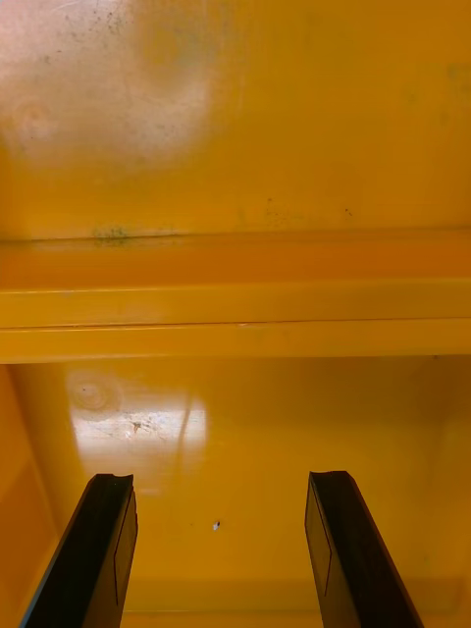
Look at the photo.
In camera coordinates, the point at x=333, y=138 has a depth of 17.7 cm.
The distance of the point at x=333, y=138 from the point at x=322, y=352 is about 10.1 cm.
Between the point at x=273, y=143 and the point at x=386, y=281, the one lying at greater depth is the point at x=273, y=143.
The depth of the point at x=15, y=205 is 19.2 cm.
The depth at the point at x=322, y=352 is 14.4 cm.
Along the camera's viewing axis, the point at x=292, y=28 is 16.1 cm out.
From where the picture was taken, the point at x=182, y=124 is about 17.6 cm away.
